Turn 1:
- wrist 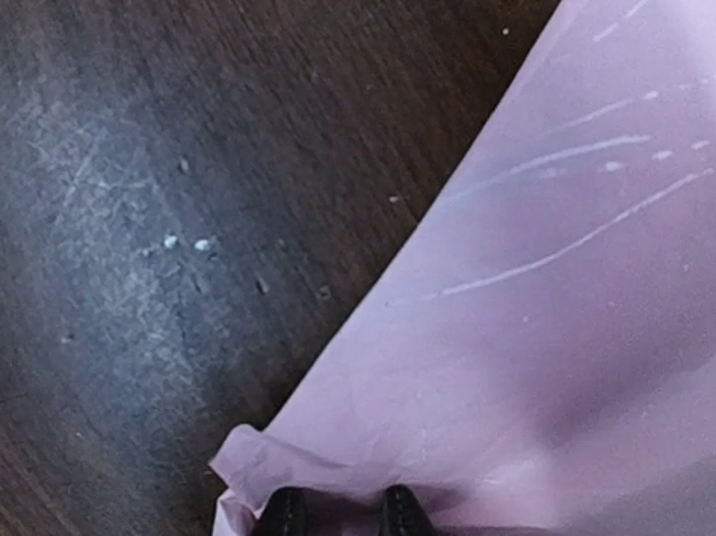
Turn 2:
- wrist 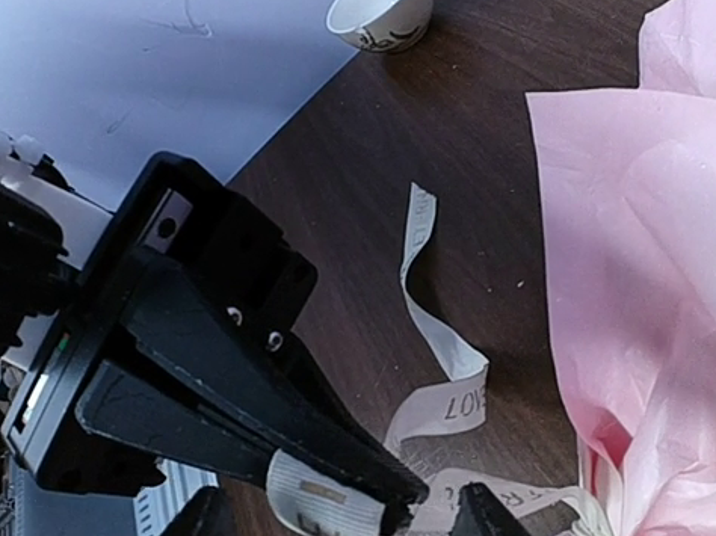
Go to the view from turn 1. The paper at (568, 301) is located 6.0 centimetres from the end effector's fingertips.
